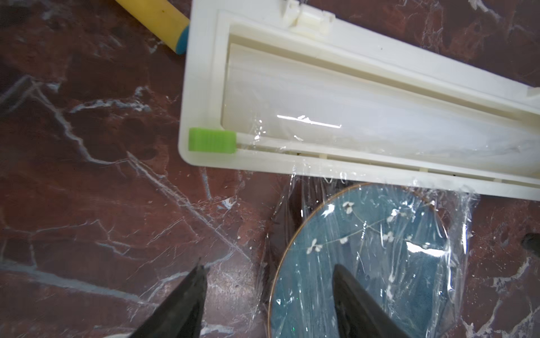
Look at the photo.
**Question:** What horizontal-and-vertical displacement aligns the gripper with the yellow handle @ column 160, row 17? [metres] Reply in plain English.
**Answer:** The offset is 0.078 meters to the left and 0.117 meters up.

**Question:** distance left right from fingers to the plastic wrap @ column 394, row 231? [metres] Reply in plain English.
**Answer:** 0.141 meters to the right to line up with the plastic wrap @ column 394, row 231.

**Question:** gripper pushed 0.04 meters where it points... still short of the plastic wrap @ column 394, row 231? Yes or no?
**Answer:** Yes

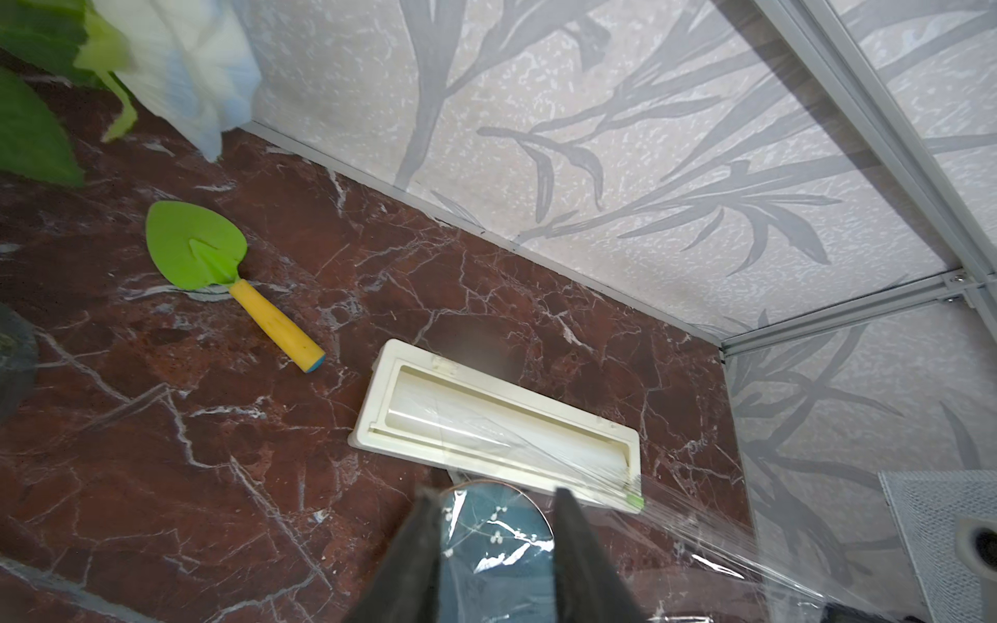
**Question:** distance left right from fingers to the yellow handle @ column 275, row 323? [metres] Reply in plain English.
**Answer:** 0.211 meters to the left to line up with the yellow handle @ column 275, row 323.

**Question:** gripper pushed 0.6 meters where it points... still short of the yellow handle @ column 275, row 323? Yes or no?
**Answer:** No

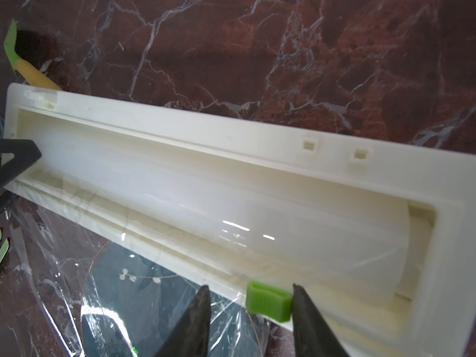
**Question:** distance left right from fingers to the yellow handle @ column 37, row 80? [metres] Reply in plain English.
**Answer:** 0.268 meters to the left to line up with the yellow handle @ column 37, row 80.

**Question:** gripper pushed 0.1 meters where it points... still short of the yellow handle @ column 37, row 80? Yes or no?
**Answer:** Yes

